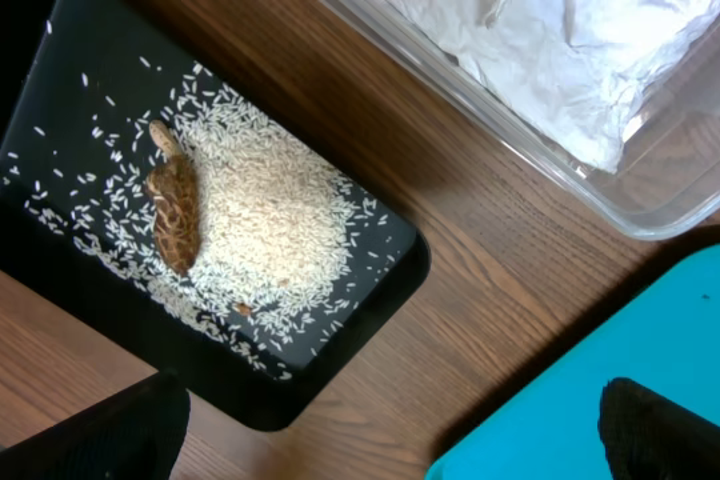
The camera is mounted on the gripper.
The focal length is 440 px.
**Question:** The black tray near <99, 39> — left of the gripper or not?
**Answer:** Yes.

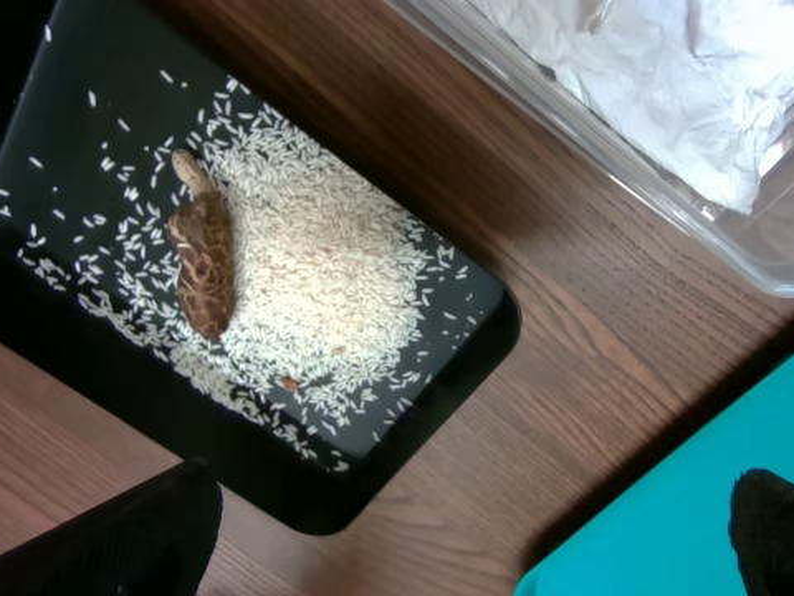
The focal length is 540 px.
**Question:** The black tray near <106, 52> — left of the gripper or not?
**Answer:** Yes.

